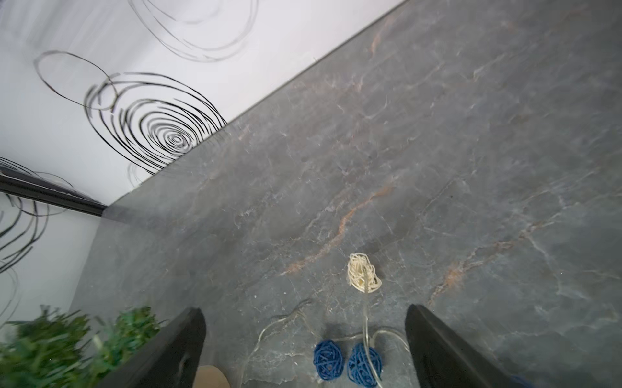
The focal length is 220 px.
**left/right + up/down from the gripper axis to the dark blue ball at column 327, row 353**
1.9 cm to the right; 12.2 cm down.

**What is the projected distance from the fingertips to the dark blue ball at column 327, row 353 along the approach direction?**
Approx. 5.4 cm.

